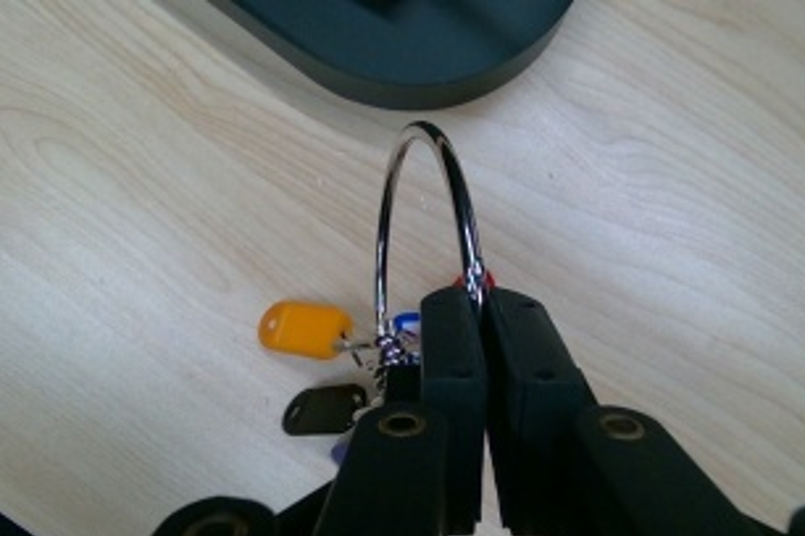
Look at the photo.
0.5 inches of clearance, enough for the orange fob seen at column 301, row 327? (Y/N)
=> N
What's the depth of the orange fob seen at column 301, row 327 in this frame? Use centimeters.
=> 23.5 centimeters
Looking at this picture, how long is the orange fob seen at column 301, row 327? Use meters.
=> 0.036 meters
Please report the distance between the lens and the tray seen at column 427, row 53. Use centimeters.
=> 24.8 centimeters
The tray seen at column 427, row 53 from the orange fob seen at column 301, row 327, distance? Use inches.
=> 5.1 inches
